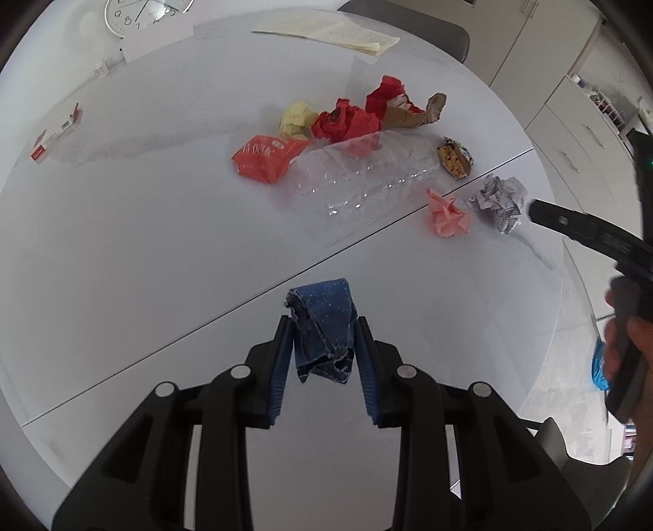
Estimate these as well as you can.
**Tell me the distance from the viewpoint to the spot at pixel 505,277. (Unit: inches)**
8.4in.

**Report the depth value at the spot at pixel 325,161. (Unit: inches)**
6.3in.

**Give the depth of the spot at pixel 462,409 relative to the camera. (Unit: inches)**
2.4in.

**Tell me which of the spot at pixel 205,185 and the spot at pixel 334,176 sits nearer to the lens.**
The spot at pixel 334,176.

